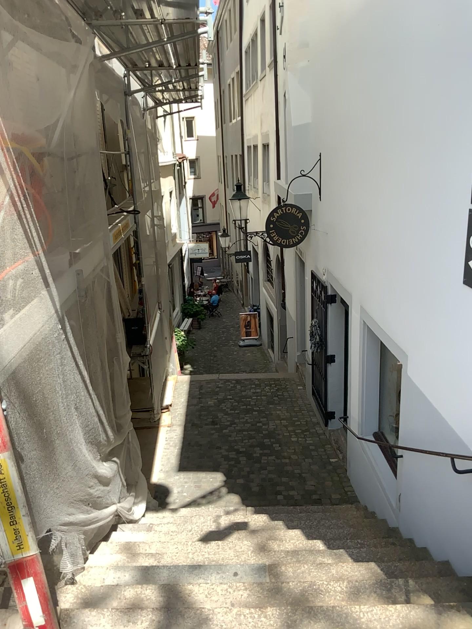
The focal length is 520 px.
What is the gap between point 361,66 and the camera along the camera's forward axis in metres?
4.50

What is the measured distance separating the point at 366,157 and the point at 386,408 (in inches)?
84.5

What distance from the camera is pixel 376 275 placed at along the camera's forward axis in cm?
444

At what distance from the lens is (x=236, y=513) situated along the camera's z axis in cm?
478

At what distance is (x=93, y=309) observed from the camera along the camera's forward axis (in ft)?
13.4

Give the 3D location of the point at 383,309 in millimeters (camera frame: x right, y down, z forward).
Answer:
(1207, -25, 4309)

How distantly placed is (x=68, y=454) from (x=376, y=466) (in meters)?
2.84

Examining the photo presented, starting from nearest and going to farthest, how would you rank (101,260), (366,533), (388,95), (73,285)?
(73,285) → (388,95) → (366,533) → (101,260)

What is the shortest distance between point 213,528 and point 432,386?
7.06ft

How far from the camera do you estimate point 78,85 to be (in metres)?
3.31

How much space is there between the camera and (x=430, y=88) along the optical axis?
3.09 meters

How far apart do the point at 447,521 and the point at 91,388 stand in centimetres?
251

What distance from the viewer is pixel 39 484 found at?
2.61 m

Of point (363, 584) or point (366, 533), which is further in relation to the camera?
point (366, 533)

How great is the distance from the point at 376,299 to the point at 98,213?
250 centimetres

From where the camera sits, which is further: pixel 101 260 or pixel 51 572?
pixel 101 260

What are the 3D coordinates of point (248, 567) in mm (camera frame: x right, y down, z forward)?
(72, 1617, 3316)

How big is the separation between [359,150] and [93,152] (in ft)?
7.60

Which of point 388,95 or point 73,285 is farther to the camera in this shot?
point 388,95

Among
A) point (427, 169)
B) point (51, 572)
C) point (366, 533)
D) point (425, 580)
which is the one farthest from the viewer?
point (366, 533)

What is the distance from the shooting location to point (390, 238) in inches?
157

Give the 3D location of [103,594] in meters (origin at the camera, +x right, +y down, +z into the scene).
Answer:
(-0.74, 1.56, 2.89)

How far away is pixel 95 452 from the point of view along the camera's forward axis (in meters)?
3.79
